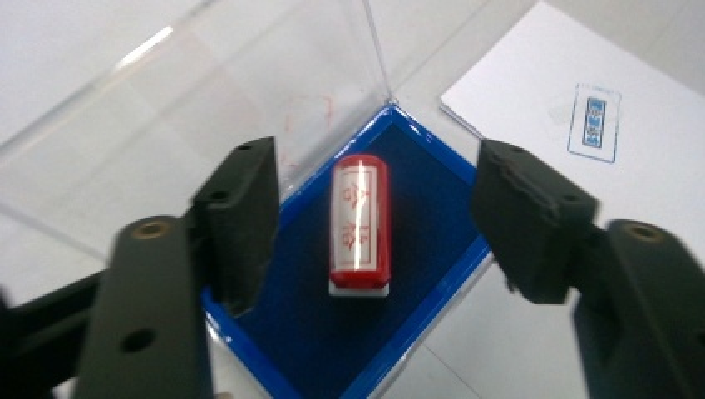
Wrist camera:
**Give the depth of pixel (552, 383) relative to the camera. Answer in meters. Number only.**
0.155

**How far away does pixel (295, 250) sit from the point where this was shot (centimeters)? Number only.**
16.1

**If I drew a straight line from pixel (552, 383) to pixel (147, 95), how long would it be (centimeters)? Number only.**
25.2

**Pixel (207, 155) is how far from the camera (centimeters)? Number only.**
19.2

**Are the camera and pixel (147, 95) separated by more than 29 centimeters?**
No

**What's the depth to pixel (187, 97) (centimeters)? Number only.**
20.5

